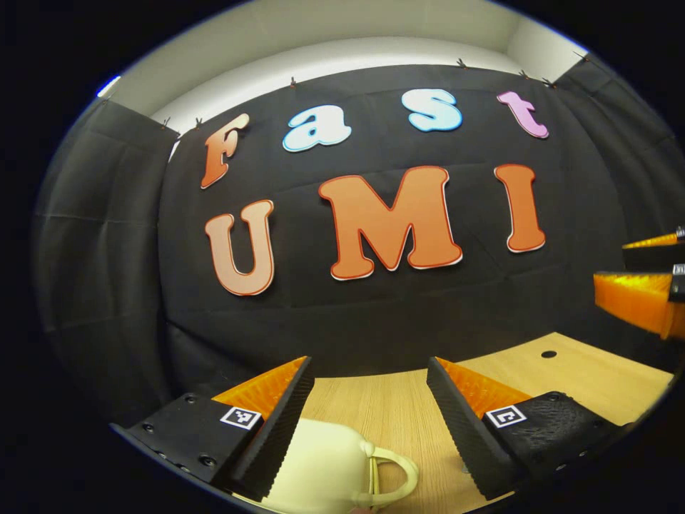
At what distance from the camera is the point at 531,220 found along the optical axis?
0.54m

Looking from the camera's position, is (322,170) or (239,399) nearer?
(239,399)

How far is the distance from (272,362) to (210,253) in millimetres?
526

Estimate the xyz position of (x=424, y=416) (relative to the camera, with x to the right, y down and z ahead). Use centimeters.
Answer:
(22.2, 53.4, 48.3)

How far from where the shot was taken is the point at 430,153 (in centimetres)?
61.0

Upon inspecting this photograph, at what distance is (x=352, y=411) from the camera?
1.891 ft

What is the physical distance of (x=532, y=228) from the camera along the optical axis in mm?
545

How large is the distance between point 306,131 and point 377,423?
1.09 m

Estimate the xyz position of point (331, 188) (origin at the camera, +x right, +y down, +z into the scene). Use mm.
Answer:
(-37, -235, 660)

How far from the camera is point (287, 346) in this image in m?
0.74

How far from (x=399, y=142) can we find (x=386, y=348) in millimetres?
759

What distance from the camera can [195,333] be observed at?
82.5cm

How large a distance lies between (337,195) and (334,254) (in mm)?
199

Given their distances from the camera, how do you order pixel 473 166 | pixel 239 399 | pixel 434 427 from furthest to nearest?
pixel 473 166, pixel 434 427, pixel 239 399

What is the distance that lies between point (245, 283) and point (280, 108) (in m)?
0.78

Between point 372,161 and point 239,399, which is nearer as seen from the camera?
point 239,399

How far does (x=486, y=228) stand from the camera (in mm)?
585

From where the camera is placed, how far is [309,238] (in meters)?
0.70

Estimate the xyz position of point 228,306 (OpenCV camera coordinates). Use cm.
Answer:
(-43.8, 20.8, 77.6)

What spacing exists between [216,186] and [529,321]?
51.45 inches

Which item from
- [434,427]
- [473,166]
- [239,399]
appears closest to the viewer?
[239,399]

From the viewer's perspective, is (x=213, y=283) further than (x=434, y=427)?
Yes

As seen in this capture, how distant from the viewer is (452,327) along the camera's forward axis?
0.64 m
